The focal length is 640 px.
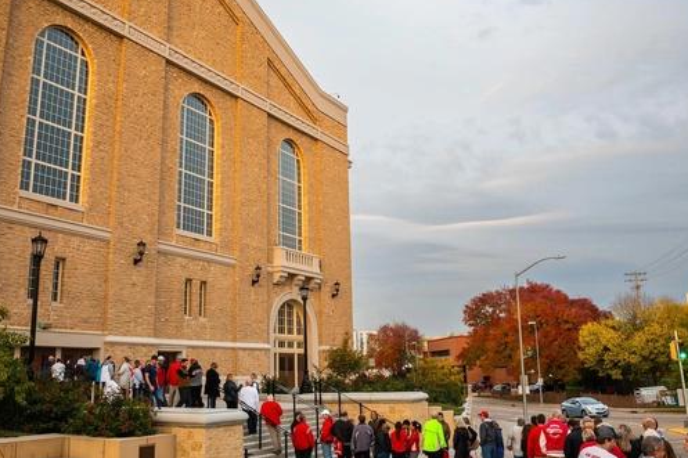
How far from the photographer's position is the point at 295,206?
33.9 meters

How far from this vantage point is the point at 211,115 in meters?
28.7

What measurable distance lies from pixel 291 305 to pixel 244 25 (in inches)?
550

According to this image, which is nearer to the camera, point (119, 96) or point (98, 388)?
point (98, 388)

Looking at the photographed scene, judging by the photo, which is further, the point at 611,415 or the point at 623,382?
the point at 623,382

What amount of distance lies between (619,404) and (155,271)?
42.7 m

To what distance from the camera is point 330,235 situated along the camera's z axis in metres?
35.2

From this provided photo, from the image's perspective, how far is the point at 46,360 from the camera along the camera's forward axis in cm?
1977

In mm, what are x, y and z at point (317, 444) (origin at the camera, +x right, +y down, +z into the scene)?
(-713, 5735, 17309)

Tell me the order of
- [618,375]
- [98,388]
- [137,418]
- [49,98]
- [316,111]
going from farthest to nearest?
[618,375] > [316,111] > [49,98] > [98,388] > [137,418]

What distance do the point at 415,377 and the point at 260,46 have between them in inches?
726

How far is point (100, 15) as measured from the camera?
75.2 feet

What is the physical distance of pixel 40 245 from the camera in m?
15.8

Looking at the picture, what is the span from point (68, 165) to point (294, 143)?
14579 millimetres

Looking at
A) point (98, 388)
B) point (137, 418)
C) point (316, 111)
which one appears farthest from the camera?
point (316, 111)

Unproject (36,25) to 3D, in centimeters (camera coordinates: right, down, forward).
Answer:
(-1020, -675, 2070)

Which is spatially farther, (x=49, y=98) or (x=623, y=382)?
(x=623, y=382)

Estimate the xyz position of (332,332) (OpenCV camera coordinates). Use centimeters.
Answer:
(-60, 543, 3388)

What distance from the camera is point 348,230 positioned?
3690 centimetres

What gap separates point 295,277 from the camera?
31.5 m

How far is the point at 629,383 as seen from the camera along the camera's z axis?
5692 cm

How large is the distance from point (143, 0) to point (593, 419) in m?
22.5

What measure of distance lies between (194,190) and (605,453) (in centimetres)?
2203
